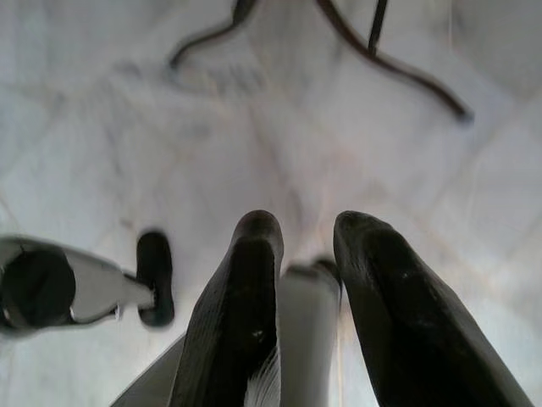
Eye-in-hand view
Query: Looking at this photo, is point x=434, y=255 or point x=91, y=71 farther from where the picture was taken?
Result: Point x=91, y=71 is the more distant one.
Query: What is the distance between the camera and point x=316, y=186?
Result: It's 0.674 metres away.
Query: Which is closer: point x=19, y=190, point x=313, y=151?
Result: Pretty sure it's point x=313, y=151.
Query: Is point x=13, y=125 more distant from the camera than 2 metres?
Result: nope
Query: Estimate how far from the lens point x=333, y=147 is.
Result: Approximately 0.682 metres.
